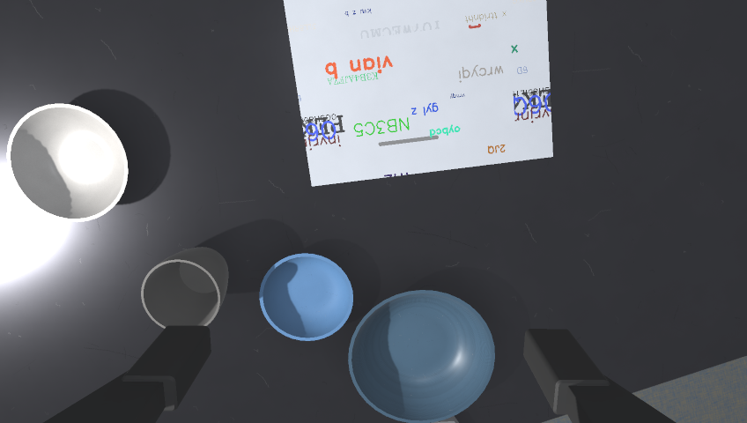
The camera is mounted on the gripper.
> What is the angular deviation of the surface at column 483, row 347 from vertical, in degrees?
30
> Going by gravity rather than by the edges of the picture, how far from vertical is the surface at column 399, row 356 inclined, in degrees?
90
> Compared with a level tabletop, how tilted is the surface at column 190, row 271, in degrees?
0
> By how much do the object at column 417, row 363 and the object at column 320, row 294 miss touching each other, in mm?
12
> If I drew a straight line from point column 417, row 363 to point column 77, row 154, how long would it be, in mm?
351
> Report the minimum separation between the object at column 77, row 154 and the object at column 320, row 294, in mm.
133
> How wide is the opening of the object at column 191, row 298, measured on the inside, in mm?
58
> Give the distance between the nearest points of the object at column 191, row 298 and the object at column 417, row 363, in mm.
112
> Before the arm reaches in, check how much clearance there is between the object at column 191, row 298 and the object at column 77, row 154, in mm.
60
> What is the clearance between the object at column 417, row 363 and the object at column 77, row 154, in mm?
222
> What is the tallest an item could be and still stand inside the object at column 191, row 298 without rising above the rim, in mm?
59
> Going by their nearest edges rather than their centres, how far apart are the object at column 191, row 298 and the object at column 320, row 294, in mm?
27
